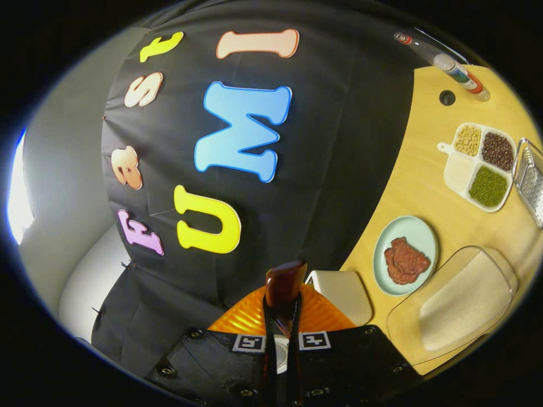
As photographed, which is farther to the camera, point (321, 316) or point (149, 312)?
point (149, 312)

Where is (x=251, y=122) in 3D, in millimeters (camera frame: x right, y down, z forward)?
(-64, -292, 524)

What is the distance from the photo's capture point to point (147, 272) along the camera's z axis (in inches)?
31.08

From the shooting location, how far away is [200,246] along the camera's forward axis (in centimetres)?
73.7

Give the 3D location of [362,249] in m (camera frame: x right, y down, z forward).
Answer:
(0.319, 0.184, 0.565)

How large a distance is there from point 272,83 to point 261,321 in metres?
0.622

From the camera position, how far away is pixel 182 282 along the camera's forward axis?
795 mm

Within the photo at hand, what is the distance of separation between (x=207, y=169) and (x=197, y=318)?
3.067 feet

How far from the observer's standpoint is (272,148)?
0.555 meters

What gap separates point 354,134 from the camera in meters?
0.490

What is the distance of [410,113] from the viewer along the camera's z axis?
36.1 centimetres

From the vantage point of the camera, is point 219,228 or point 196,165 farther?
point 219,228

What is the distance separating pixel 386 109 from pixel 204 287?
1164mm

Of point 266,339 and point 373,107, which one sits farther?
point 373,107

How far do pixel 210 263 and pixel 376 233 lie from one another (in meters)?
0.698

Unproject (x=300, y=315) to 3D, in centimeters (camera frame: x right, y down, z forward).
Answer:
(1.5, 6.7, 7.8)

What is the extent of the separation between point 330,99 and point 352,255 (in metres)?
0.632

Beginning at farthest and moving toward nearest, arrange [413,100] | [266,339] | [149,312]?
1. [149,312]
2. [413,100]
3. [266,339]

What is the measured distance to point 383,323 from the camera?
1.020 ft

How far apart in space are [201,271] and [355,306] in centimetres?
69.6

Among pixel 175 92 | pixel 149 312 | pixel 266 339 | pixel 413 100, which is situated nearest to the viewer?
pixel 266 339

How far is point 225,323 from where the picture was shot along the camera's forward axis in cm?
7.2

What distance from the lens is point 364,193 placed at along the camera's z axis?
22.59 inches
